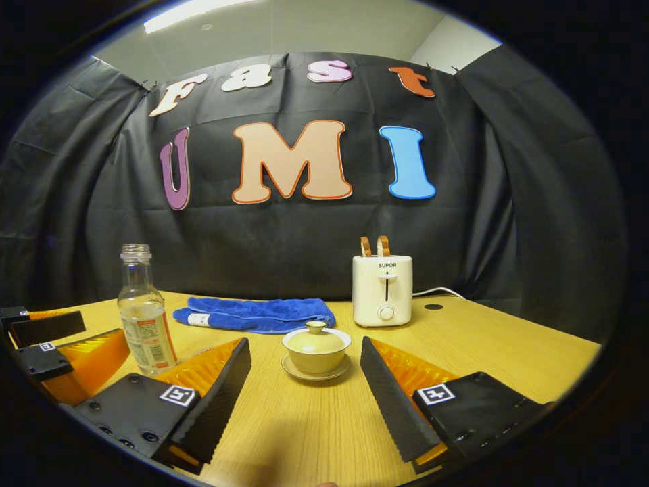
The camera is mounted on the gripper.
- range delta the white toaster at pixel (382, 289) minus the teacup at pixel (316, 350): 8.0 inches.
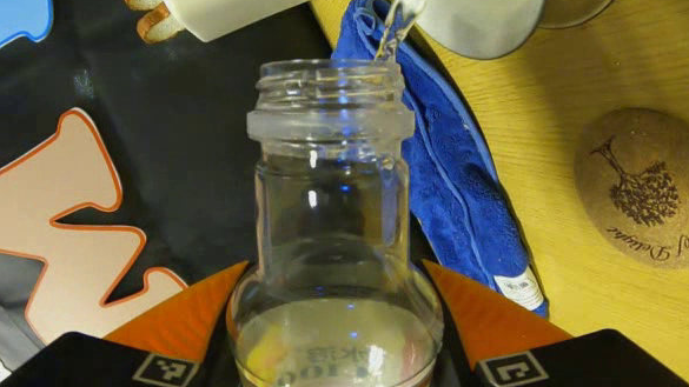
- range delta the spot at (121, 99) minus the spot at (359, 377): 11.1 inches.
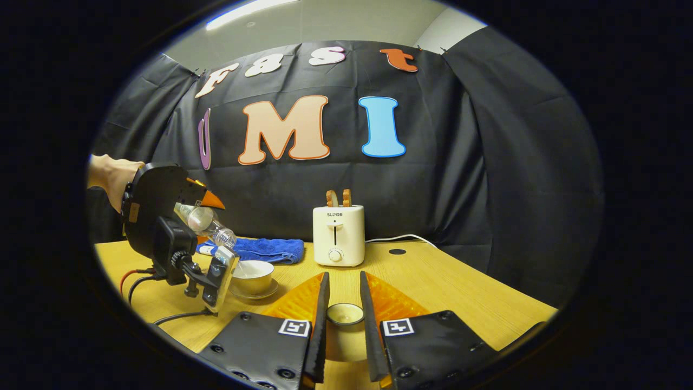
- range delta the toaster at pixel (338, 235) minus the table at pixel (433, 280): 4.5 inches.
